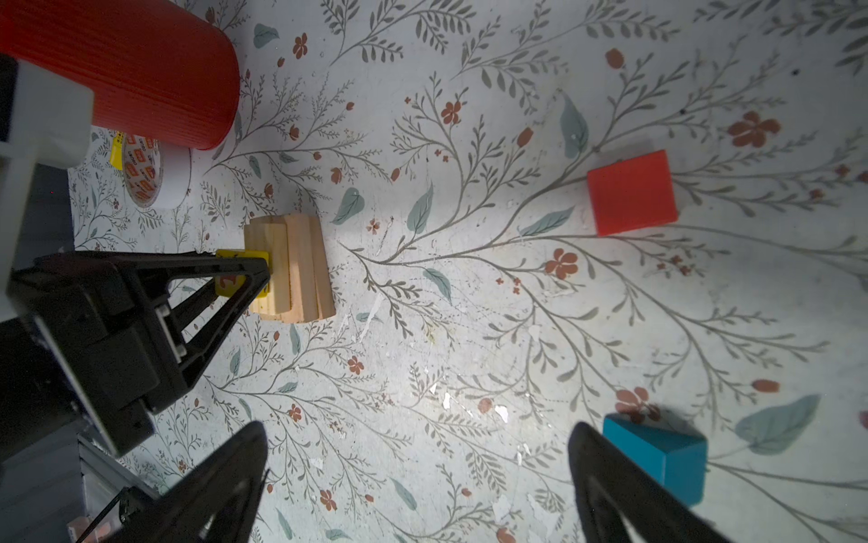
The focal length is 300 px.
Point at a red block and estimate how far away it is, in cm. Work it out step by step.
Position in the image: (632, 192)
Endpoints: (624, 160), (638, 229)
Apparent span = √((638 − 624)² + (229 − 160)²) = 70 px
Physical span ≈ 3.0 cm
Distance = focal length × physical span / apparent span = 300 × 3.0 / 70 = 12.9 cm
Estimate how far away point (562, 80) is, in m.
0.159
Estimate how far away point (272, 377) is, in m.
0.285
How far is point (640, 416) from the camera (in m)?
0.155
